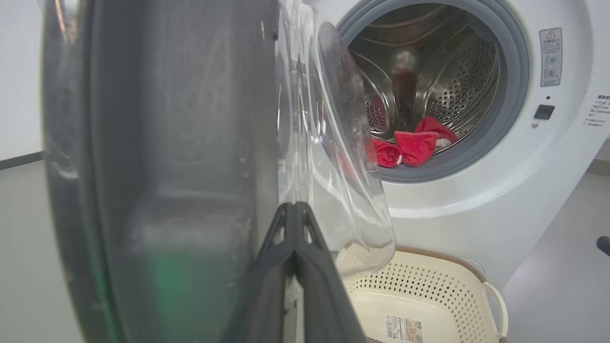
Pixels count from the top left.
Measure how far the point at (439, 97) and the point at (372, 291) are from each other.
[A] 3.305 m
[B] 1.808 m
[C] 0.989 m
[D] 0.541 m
[D] 0.541 m
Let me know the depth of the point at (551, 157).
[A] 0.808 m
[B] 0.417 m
[B] 0.417 m
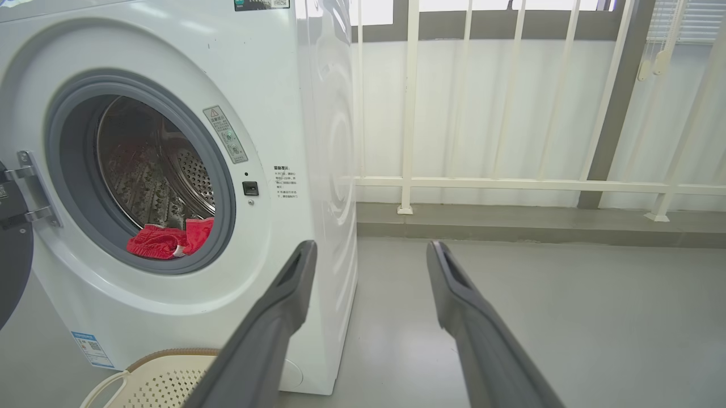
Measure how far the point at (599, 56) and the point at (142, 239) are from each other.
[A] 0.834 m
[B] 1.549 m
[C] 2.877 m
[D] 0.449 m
[B] 1.549 m
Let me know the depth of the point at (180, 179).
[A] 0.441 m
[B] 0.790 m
[B] 0.790 m
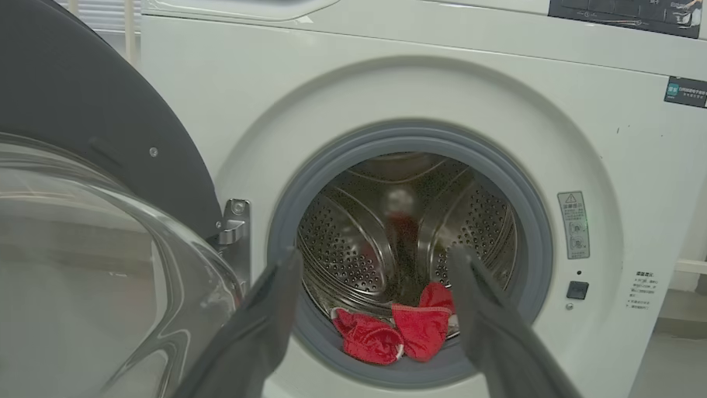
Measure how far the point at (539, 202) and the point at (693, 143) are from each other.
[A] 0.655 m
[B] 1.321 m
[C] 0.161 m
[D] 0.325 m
[C] 0.161 m
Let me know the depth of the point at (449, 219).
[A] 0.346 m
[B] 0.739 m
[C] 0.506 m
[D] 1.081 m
[B] 0.739 m
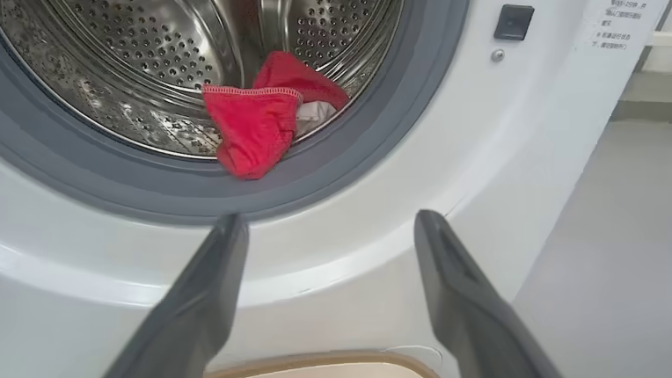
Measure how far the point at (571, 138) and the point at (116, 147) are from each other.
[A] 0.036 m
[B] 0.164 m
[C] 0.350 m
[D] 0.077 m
[C] 0.350 m
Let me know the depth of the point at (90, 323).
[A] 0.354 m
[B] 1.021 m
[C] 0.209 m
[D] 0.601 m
[A] 0.354 m
